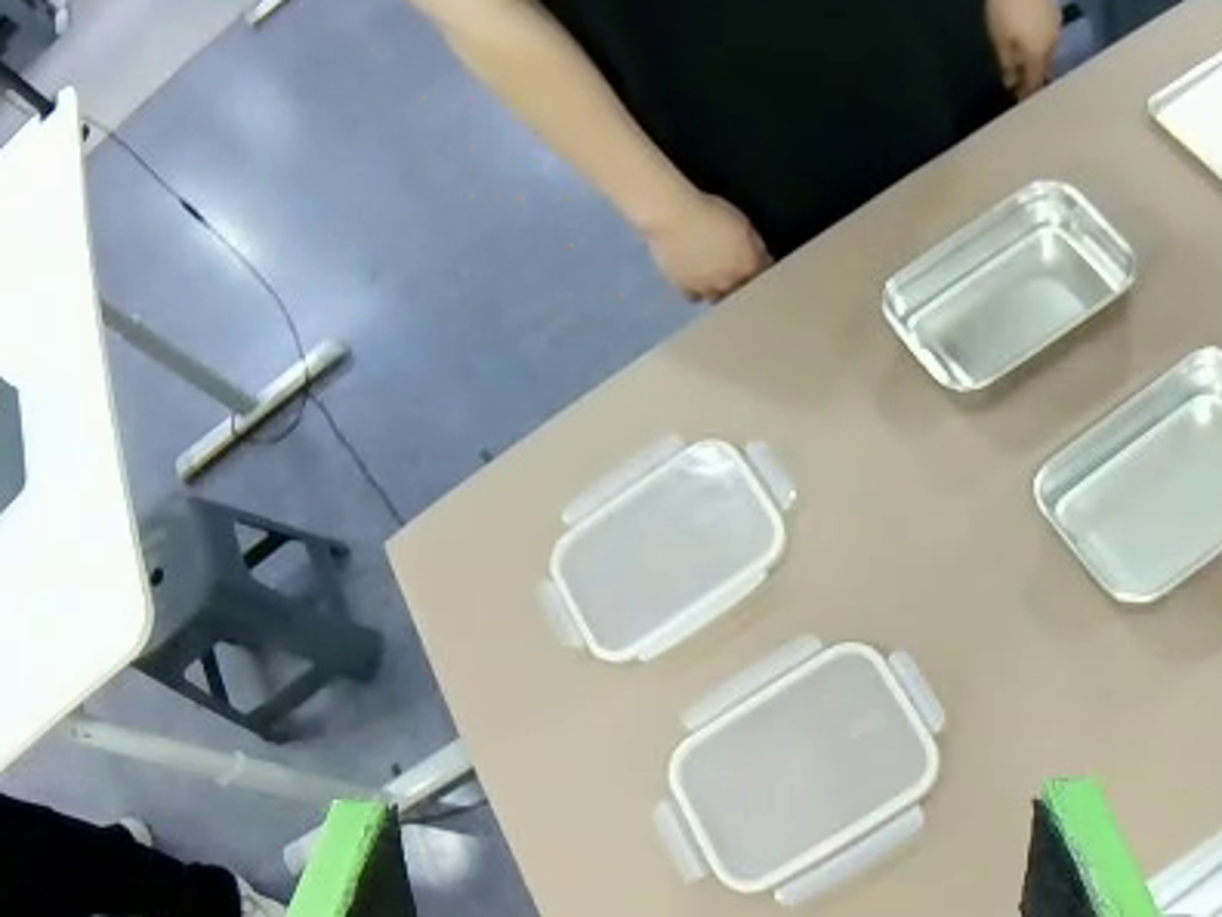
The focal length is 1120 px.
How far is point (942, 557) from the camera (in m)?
0.833
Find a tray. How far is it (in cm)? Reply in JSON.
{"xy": [1198, 458], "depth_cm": 79.1}
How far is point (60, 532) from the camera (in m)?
1.191
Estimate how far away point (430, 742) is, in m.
1.946
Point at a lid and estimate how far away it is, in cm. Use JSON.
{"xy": [816, 751], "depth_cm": 81.2}
